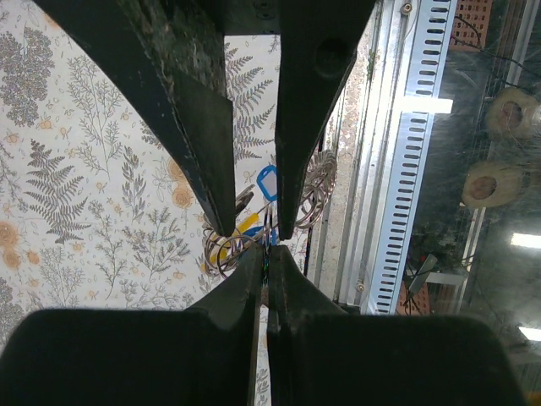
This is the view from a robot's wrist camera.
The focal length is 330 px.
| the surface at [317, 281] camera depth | 467 mm |
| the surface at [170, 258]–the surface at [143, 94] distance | 429 mm |
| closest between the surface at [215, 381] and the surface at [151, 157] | The surface at [215, 381] |
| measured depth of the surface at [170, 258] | 482 mm |
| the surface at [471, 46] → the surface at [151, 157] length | 419 mm |
